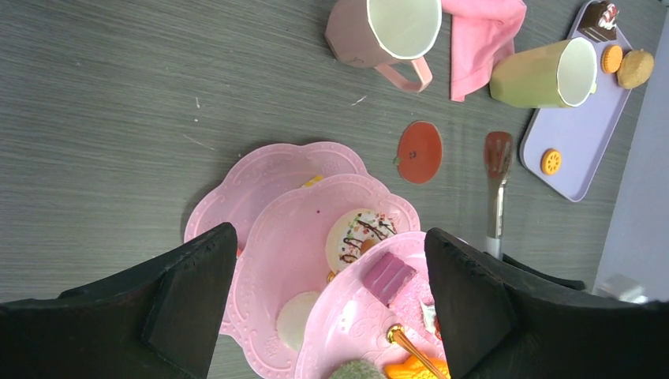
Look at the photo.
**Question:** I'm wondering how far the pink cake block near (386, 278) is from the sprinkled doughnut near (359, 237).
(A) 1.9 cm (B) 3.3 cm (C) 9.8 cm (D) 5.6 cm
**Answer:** C

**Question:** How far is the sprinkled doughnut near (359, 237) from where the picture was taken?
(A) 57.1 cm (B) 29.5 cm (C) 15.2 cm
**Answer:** B

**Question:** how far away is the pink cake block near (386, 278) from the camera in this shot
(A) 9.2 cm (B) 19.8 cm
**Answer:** B

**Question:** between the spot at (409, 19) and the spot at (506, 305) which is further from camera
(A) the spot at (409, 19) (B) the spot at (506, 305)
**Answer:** A

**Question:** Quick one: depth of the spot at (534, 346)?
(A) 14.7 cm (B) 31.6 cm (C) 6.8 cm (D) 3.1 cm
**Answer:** C

